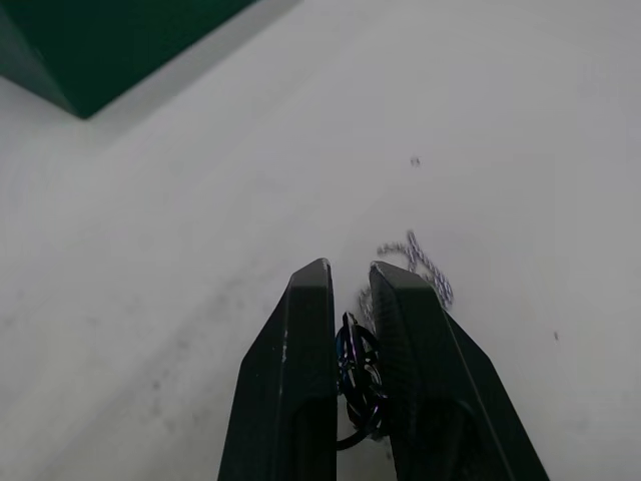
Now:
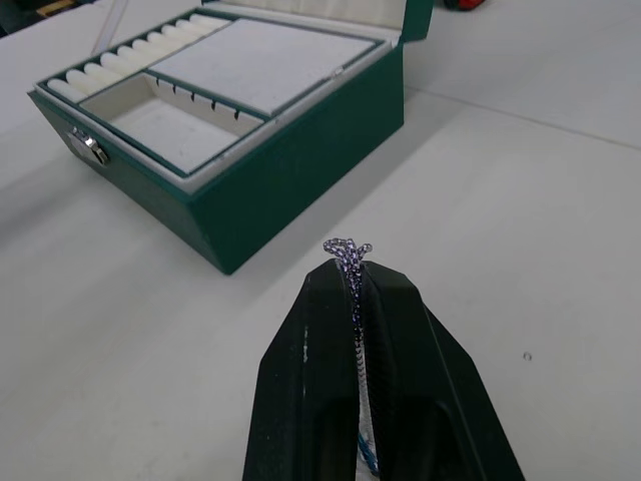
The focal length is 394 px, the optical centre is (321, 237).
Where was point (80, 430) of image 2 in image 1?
out of view
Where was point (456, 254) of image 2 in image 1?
[344, 98]
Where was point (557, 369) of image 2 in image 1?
[447, 196]
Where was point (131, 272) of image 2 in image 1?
out of view
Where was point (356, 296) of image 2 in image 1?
on the gripper
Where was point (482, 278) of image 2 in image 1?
[371, 118]
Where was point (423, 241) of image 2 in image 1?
[309, 89]
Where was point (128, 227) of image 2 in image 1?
out of view
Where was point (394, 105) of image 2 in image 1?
out of view
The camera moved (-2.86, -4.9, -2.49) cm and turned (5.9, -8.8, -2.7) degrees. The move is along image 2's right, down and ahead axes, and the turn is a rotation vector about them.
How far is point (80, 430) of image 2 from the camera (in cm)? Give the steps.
Match in image 1: out of view, so can't triangulate
Depth by eye ≈ 17.0 cm
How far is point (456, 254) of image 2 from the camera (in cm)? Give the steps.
Match in image 1: (344, 98)
Lens distortion: small
With the camera's turn undone = (344, 98) rotated by (-5.9, 8.8, 2.7) degrees = (410, 142)
Disparity in y = 142 - 254 = -112 px
Pixels from centre = 142 - 237 = -95 px
Depth = (focal length * move down - pixels from centre * move ahead) / disparity = (394 * (-4.9) - (-95) * (-2.49)) / (-112) = (-1930.6 - 236.55) / (-112) = -2167.15 / (-112) = 19.3 cm
